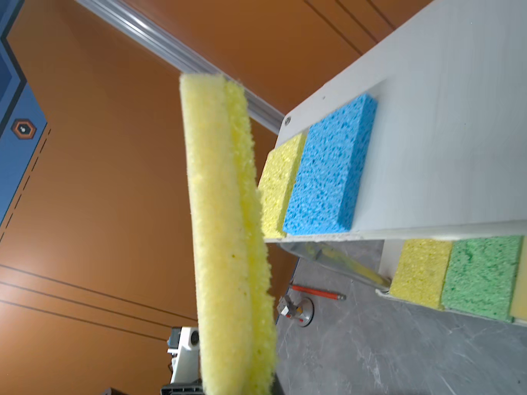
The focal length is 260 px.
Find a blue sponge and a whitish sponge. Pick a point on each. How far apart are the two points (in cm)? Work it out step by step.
Blue sponge: pixel (322, 203), depth ≈ 22.8 cm
Whitish sponge: pixel (230, 249), depth ≈ 7.1 cm
Gap in the image plane ≈ 7.7 cm
Depth gap = 22.8 − 7.1 = 15.7 cm
Total distance = √(gap in the image plane² + depth gap²) = √(7.7² + 15.7²) = 17.5 cm
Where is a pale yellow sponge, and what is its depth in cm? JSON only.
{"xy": [416, 286], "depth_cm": 40.7}
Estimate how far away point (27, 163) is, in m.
0.599
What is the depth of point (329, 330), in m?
0.624
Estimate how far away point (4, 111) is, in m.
0.577
